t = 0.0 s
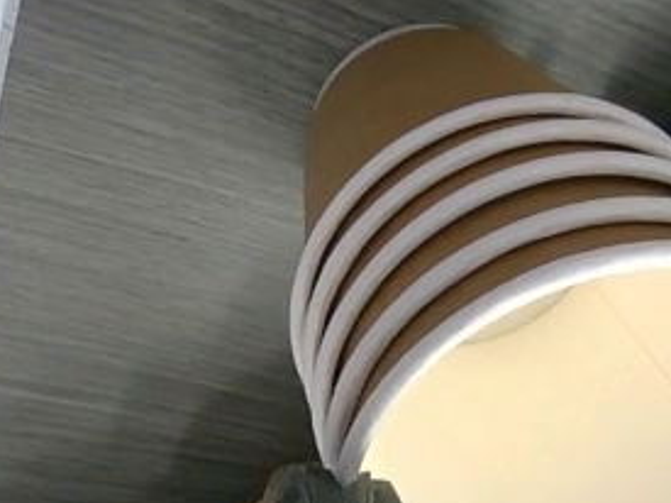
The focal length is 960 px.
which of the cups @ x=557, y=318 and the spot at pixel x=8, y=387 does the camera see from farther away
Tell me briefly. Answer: Farther: the spot at pixel x=8, y=387
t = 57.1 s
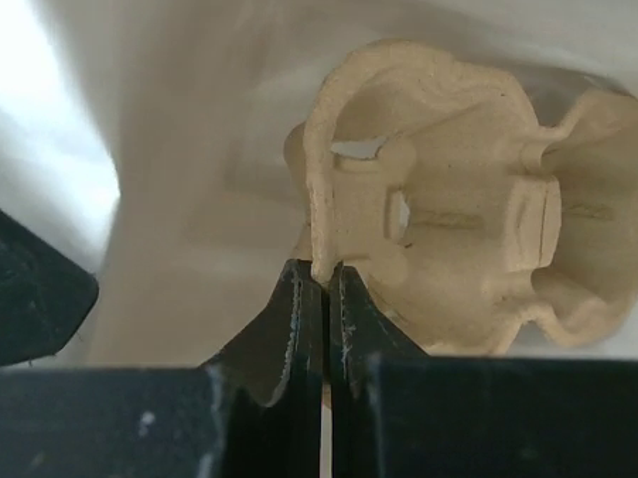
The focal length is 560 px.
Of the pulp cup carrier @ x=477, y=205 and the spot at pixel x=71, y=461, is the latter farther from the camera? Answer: nope
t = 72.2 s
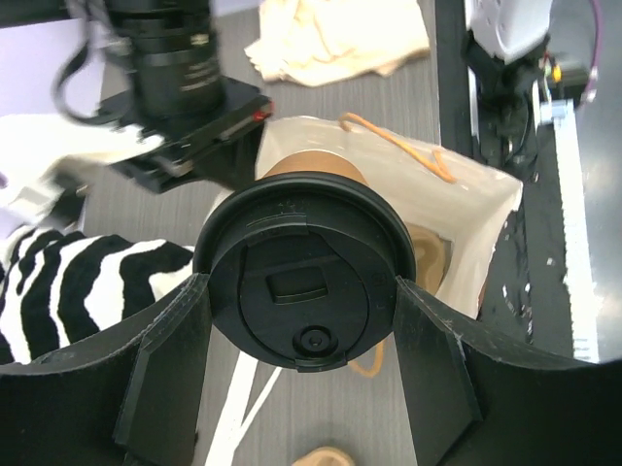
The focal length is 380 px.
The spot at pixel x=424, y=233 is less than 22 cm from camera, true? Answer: nope
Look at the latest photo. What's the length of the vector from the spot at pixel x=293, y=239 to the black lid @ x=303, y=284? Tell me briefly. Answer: Estimated: 2 cm.
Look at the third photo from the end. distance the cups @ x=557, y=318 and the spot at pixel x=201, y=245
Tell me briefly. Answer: Just about 12 cm.
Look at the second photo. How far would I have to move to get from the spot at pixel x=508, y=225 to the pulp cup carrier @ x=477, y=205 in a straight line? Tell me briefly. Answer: Just about 1 cm.
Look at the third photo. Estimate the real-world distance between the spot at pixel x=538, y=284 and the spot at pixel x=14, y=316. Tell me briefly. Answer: About 74 cm apart.
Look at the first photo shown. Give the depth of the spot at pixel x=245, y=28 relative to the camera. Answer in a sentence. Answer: The spot at pixel x=245, y=28 sits about 25 cm away.
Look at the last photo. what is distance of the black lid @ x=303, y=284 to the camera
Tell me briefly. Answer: Looks like 14 cm.
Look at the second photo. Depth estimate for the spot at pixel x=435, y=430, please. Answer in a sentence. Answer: It's 3 cm away.
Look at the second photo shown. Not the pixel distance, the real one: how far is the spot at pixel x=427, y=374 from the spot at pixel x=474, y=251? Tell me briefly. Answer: About 14 cm apart.
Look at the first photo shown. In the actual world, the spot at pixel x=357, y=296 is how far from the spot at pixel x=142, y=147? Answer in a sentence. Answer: It comes to 14 cm.
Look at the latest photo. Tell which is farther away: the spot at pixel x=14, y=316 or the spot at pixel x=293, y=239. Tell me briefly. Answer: Farther: the spot at pixel x=14, y=316
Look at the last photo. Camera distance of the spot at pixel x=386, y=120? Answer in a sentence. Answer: The camera is 60 cm from the spot at pixel x=386, y=120.
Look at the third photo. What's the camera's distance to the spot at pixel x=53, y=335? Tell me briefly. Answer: Roughly 53 cm.
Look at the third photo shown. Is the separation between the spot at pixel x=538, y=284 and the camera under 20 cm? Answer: nope
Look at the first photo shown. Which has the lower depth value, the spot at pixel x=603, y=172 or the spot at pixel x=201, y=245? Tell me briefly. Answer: The spot at pixel x=603, y=172, I think.
